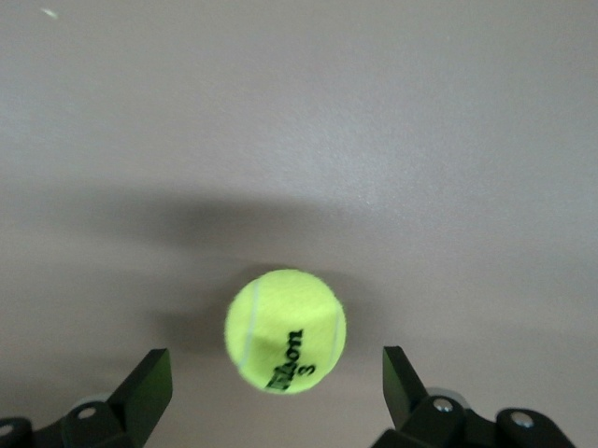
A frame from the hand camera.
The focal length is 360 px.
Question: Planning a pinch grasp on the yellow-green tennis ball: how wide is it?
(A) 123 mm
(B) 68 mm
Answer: B

